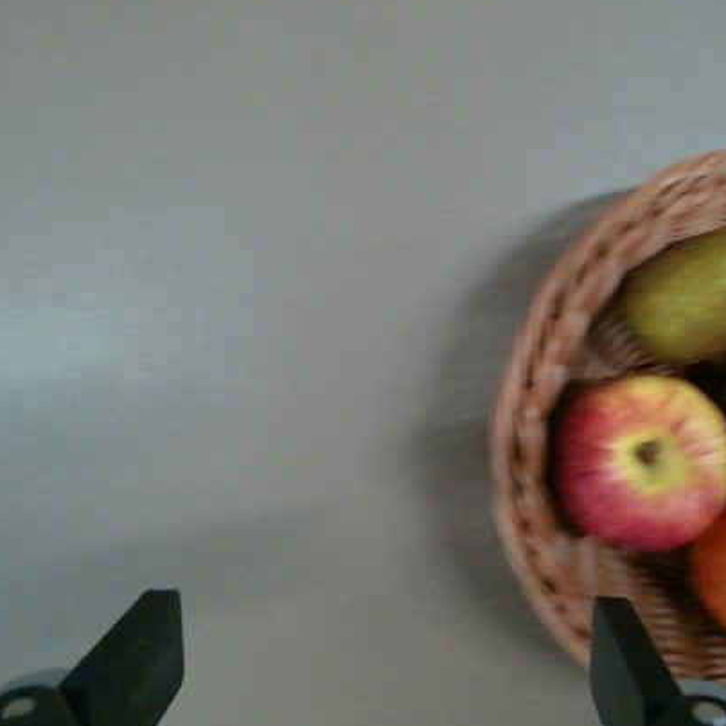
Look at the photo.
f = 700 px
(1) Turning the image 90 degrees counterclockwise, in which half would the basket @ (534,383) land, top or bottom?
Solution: Top
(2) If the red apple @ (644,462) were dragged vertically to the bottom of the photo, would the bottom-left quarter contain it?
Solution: No
